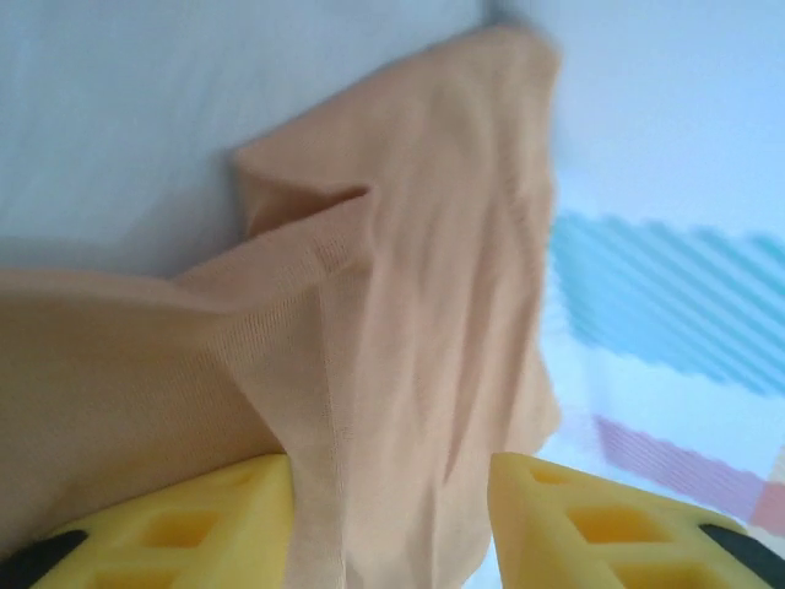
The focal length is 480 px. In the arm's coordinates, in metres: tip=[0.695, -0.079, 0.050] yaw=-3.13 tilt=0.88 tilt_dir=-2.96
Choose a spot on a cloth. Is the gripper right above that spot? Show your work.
Cloth: pixel (358, 340)
Going straight down, the gripper lands at: (336, 448)
Gap right in the picture ~ 0.008 m
Gap up in the picture ~ 0.023 m
Picture right, in the arm's axes = (cos(yaw), sin(yaw)) = (cos(-3.13), sin(-3.13)) = (-1.000, -0.012)
Picture up, in the arm's axes = (-sin(yaw), cos(yaw)) = (0.012, -1.000)
Move = gap right * picture right + gap up * picture up = 0.008 * (-1.000, -0.012) + 0.023 * (0.012, -1.000) = (-0.008, -0.023) m
Goal = tip + move = (0.695, -0.079) + (-0.008, -0.023) = (0.687, -0.102) m
Length of the move = sqrt((-0.008)**2 + (-0.023)**2) = 0.024 m
Lined up (within 0.02 m)? 0.024 >= 0.02, so no
